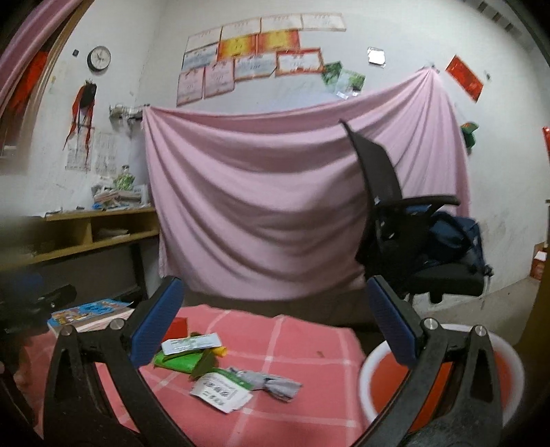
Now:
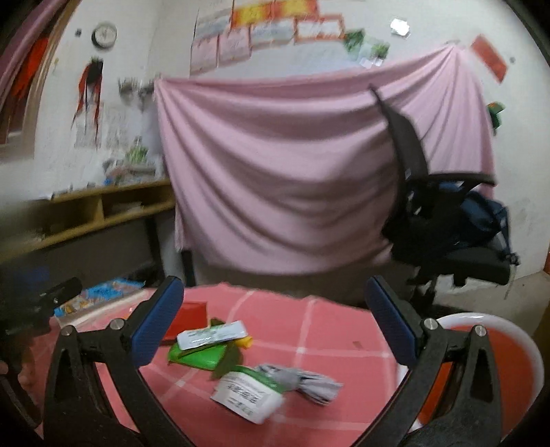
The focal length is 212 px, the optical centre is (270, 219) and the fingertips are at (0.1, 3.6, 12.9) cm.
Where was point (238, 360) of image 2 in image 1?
[214, 365]
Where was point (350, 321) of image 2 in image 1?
[314, 335]
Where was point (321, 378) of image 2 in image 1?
[285, 379]
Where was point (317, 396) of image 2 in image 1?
[281, 394]
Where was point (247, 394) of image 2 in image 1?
[219, 389]
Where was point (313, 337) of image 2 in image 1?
[280, 348]
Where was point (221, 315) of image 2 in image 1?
[200, 330]
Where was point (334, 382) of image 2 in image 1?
[295, 382]
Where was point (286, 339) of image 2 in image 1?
[256, 349]
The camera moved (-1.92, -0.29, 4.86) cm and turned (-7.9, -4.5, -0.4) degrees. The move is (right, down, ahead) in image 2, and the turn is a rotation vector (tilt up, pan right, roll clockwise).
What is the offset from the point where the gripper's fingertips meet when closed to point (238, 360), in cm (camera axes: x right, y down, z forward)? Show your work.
Same point in image 1: (214, 365)
Lens distortion: too large to triangulate
Depth ≈ 18.5 cm
Right of the camera ≈ -3.4 cm
Down from the camera ≈ 14.9 cm
From the fingertips = (right, down, depth) − fingertips = (-3.4, 14.9, 18.5) − (0.1, 3.6, 12.9) = (-3.5, 11.3, 5.6) cm
Between the fingers? no
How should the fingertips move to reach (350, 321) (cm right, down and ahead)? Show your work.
Same point in image 1: (314, 335)
Lens distortion: too large to triangulate
Depth ≈ 25.1 cm
Right of the camera ≈ 11.0 cm
Down from the camera ≈ 14.1 cm
From the fingertips = (right, down, depth) − fingertips = (11.0, 14.1, 25.1) − (0.1, 3.6, 12.9) = (10.9, 10.5, 12.2) cm
Between the fingers? no
